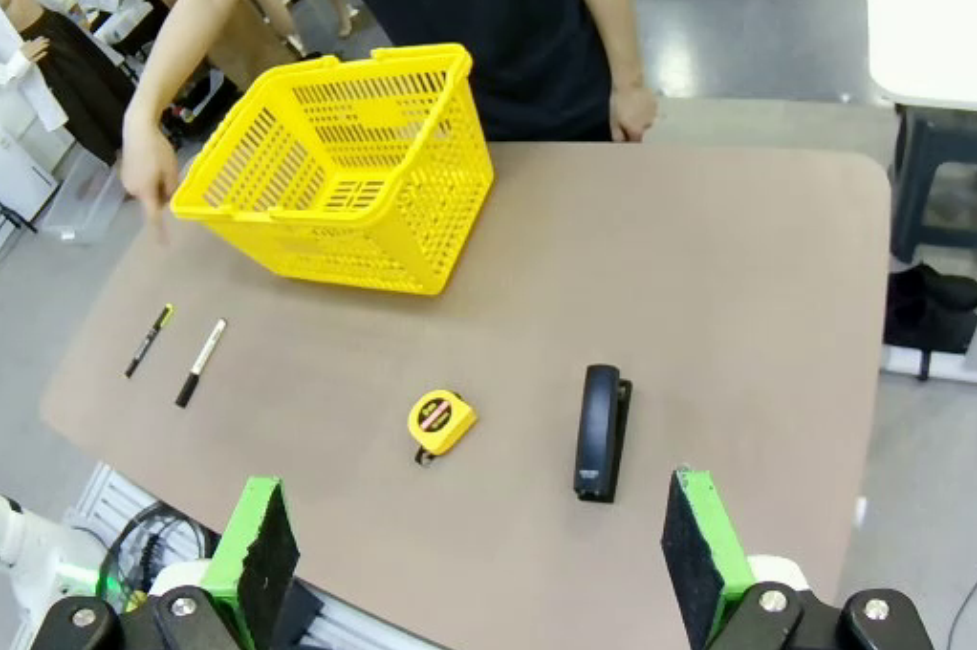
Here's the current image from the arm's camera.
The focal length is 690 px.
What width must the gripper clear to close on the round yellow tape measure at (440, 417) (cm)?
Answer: ~5.9 cm.
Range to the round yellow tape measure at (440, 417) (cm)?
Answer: ~67.8 cm.
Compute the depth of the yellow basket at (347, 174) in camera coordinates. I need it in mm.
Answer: ~1001 mm.
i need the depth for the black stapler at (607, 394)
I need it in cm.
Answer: ~58.7 cm.
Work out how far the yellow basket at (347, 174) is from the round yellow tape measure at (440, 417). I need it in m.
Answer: ~0.458 m.
